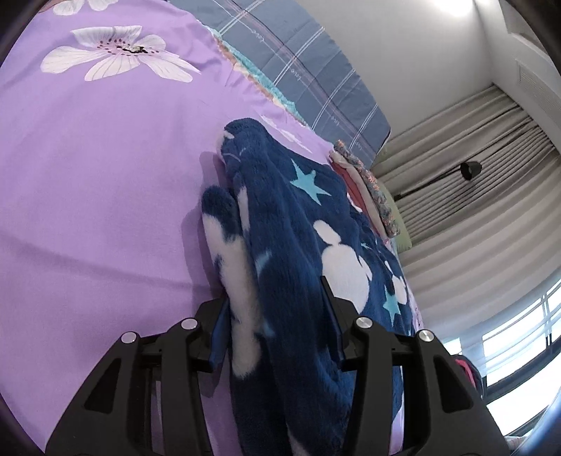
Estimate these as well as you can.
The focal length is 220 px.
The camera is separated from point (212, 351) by 3 inches.
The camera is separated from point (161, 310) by 3 inches.
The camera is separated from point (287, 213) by 5 inches.
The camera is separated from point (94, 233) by 3 inches.
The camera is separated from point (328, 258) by 6 inches.
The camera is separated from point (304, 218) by 5 inches.
